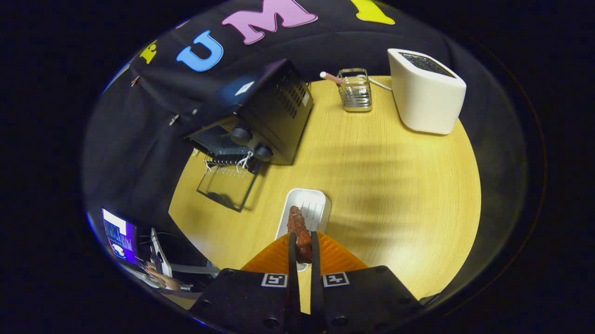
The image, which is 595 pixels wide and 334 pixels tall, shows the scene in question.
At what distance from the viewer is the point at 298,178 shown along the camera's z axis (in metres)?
0.34

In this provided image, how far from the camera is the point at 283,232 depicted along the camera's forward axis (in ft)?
0.83

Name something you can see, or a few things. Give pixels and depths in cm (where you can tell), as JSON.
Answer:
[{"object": "white pop-up toaster", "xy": [425, 90]}, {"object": "black toaster oven", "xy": [261, 116], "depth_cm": 23.7}, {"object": "white ribbed tray", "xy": [316, 208], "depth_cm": 25.5}, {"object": "wire holder", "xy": [355, 90]}, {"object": "wooden table", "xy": [394, 186], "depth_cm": 23.8}, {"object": "lit screen", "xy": [120, 236]}]

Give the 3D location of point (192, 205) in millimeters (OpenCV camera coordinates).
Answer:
(-448, 153, 492)

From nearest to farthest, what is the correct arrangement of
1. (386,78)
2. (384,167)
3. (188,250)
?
(384,167) < (386,78) < (188,250)

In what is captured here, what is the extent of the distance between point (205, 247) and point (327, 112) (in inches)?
24.41

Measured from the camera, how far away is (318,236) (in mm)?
128

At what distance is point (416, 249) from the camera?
0.545 ft

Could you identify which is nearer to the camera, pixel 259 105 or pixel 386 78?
pixel 259 105

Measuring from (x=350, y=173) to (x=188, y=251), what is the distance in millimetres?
2028

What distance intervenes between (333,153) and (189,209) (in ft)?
2.00

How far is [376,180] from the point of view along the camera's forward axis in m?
0.26

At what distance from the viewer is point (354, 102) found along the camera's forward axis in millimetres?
322

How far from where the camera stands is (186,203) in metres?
0.53

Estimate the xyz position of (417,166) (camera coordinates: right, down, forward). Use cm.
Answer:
(22.1, -1.4, 23.0)

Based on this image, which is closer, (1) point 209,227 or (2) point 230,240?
(2) point 230,240

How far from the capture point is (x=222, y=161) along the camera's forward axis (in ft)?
1.45

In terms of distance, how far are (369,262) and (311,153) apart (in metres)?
0.29
